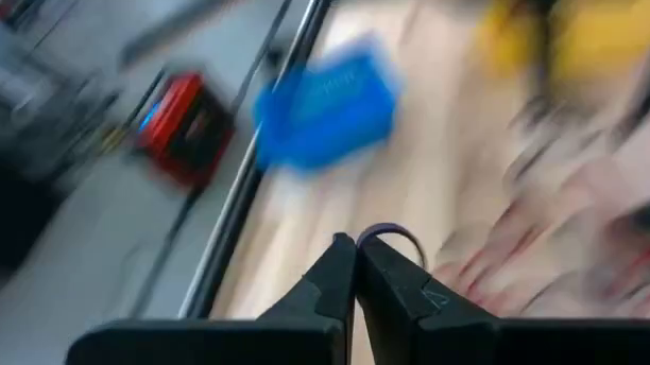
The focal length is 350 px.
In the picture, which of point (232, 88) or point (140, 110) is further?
point (232, 88)

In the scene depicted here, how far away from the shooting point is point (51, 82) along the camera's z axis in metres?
2.828

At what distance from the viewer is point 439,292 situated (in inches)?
2.62

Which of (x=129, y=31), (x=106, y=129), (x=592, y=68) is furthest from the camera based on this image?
(x=129, y=31)

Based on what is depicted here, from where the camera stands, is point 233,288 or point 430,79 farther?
point 430,79

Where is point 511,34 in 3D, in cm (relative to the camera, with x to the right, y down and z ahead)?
(17.8, -14.2, 32.8)

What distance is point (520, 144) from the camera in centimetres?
32.9

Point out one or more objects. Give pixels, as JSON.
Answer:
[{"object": "thin dark band", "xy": [392, 237]}]

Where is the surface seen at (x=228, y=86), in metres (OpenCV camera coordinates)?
(-0.586, -0.585, 2.102)

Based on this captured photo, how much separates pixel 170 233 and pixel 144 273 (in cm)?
20.5

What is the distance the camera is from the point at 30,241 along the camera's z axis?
200.0 centimetres

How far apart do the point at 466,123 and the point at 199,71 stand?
4.934 feet

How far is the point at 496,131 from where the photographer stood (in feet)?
1.138

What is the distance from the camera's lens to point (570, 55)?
330mm

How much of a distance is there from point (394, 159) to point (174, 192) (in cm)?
164.6

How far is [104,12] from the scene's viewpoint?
3.699 metres

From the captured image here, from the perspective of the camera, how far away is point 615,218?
26.5cm

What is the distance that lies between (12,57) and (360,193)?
11.468 ft
